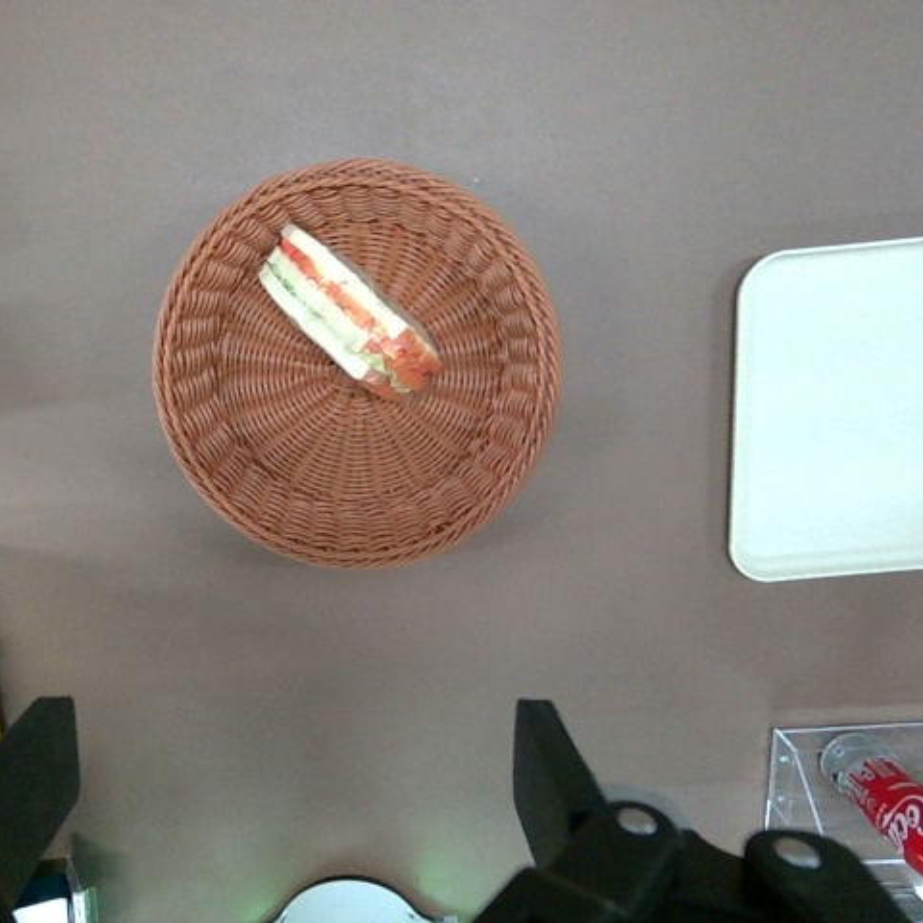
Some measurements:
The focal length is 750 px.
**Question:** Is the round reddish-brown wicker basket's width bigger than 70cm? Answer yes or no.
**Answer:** no

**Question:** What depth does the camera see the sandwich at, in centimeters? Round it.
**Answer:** 47cm

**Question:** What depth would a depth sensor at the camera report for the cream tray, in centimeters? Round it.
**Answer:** 58cm

